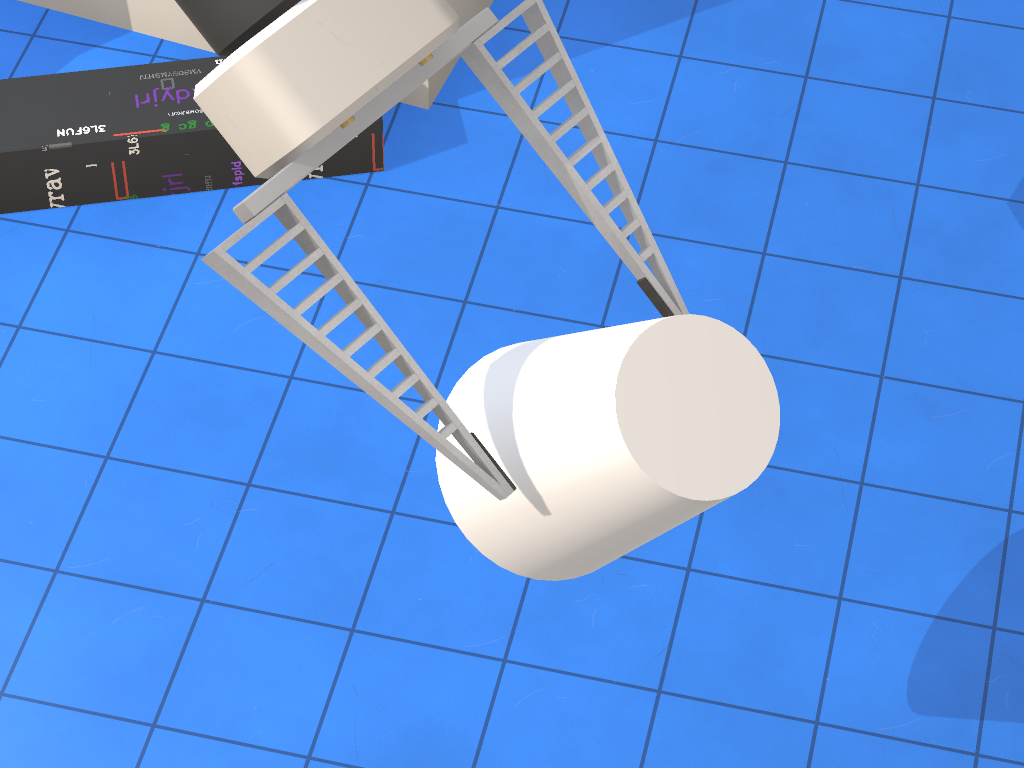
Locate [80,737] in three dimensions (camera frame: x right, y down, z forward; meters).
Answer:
(-0.158, 0.130, 0.951)

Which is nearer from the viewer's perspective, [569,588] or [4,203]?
[569,588]

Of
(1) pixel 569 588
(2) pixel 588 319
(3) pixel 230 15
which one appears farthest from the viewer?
(2) pixel 588 319

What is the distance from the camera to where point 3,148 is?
3.633ft

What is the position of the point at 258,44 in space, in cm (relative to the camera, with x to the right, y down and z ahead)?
(-7.3, -9.8, 75.1)

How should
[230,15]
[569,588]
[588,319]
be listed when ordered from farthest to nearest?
[588,319] > [569,588] > [230,15]

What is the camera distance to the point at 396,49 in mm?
770

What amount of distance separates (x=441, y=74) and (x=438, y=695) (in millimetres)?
340

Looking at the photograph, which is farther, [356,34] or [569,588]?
[569,588]

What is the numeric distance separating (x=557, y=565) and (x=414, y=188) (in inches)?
14.11

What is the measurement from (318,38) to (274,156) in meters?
0.04

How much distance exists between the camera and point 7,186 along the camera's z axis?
1122 millimetres

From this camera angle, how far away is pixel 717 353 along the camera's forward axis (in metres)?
0.77

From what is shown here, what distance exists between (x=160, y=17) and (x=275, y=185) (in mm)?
462

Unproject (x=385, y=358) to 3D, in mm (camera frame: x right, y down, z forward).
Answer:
(-38, -8, 772)

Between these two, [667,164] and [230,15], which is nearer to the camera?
[230,15]

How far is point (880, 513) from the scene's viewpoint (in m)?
1.03

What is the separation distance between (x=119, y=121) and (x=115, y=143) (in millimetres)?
11

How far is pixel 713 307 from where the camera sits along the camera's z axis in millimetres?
1102

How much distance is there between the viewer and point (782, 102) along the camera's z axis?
1190 mm

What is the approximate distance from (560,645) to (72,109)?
334 millimetres

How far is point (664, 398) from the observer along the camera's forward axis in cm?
75.7

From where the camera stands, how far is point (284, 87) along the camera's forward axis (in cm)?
75.2
